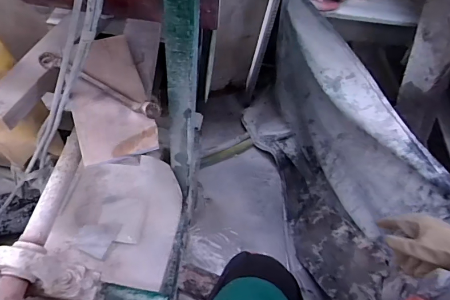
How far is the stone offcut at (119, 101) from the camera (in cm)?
62.7
